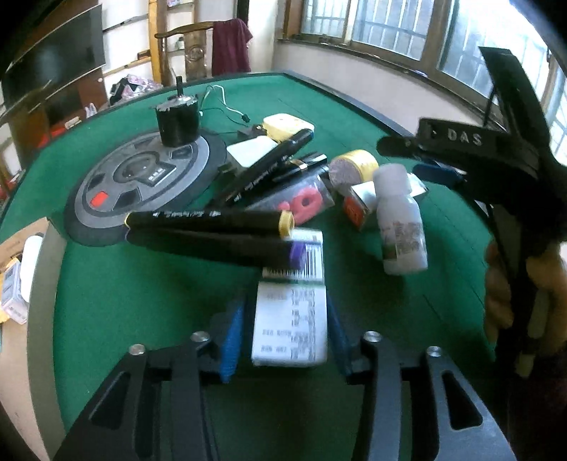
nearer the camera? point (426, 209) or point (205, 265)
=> point (205, 265)
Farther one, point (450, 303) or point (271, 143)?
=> point (271, 143)
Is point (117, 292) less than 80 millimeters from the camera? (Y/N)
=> N
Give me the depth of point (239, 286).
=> 141 millimeters
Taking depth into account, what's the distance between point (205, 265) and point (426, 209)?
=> 233 millimeters
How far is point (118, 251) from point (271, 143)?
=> 178 millimeters
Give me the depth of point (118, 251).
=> 146 millimeters
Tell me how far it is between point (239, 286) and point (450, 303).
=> 174 millimeters
